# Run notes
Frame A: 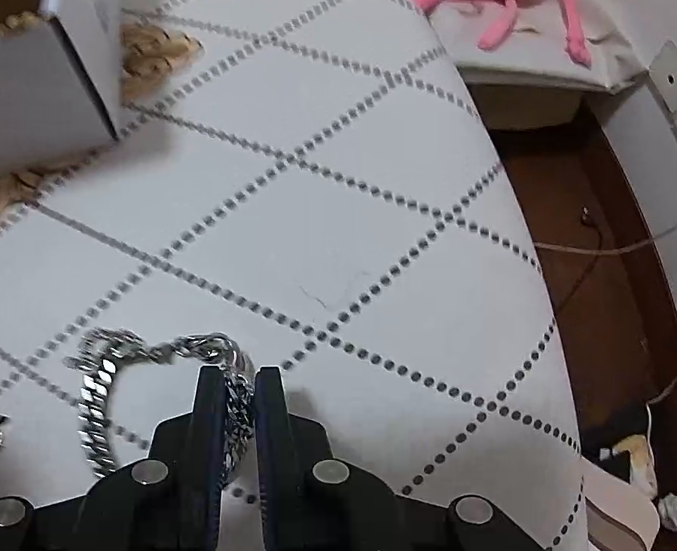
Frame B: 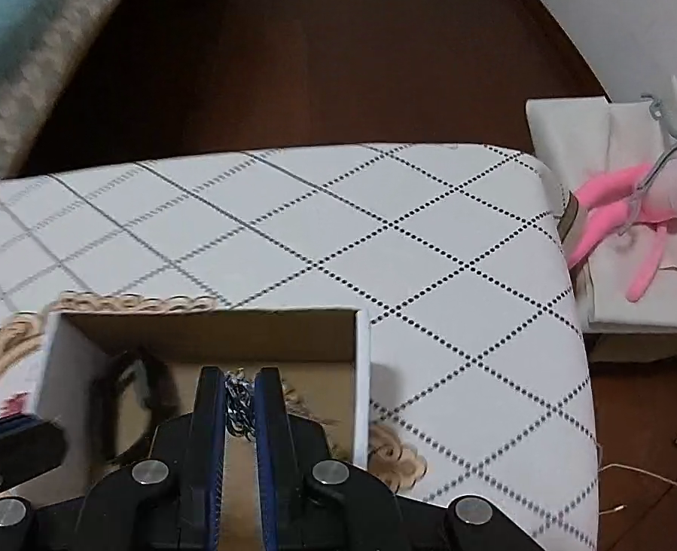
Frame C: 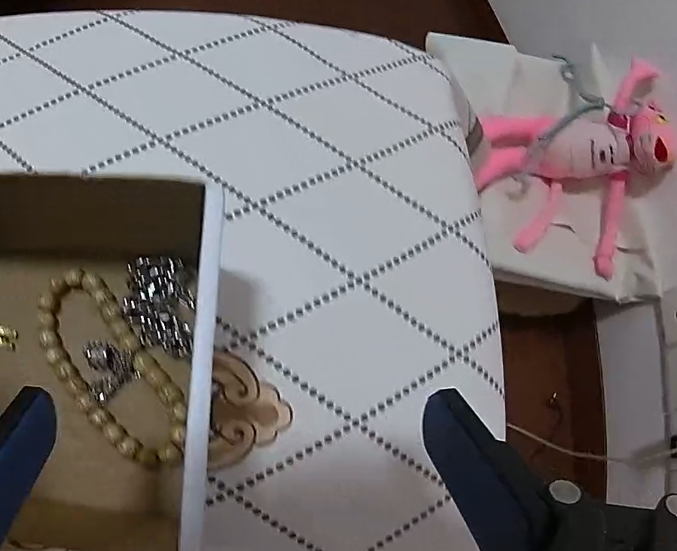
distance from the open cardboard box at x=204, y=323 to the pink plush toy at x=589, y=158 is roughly 642 mm
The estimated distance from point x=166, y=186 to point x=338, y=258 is 102 mm.
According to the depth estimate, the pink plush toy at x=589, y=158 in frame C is 590 mm from the camera.
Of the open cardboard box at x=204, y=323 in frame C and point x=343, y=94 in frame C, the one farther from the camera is point x=343, y=94 in frame C.
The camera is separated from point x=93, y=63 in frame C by 228 mm.
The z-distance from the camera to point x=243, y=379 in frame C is 195 mm.
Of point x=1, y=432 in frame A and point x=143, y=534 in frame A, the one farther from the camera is point x=1, y=432 in frame A.
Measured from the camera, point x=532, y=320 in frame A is 158 mm away.
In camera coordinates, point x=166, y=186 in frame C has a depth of 144 mm.
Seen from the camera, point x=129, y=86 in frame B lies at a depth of 1153 mm.
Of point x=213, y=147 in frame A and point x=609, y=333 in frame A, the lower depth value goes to point x=213, y=147 in frame A.
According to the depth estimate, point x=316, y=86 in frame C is 262 mm from the camera.
